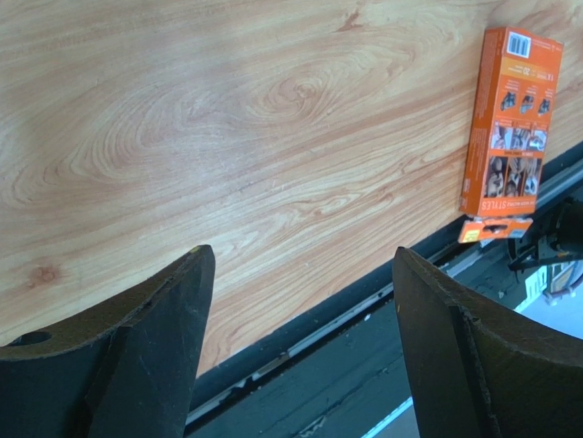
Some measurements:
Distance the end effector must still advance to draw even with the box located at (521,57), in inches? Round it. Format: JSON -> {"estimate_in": 11}
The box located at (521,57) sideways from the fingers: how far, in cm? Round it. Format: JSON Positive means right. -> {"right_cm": 20}
